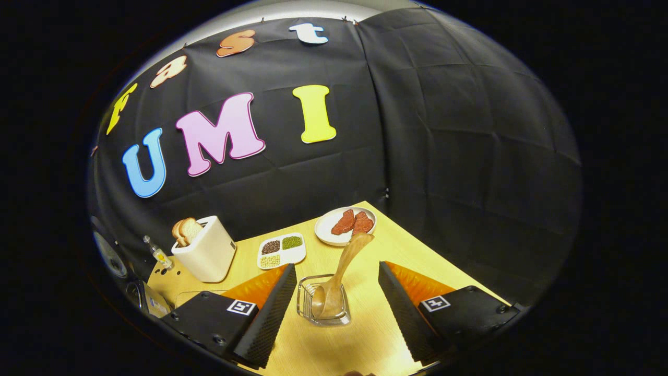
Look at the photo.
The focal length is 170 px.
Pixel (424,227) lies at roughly 83.8 centimeters from the camera.
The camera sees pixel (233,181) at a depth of 58.0 centimeters.
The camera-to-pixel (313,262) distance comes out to 41.1 centimeters.
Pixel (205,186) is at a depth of 52.6 centimeters.
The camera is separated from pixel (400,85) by 63.9 centimeters.
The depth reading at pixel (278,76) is 52.8 centimeters.
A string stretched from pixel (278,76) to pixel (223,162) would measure 48.1 centimeters.
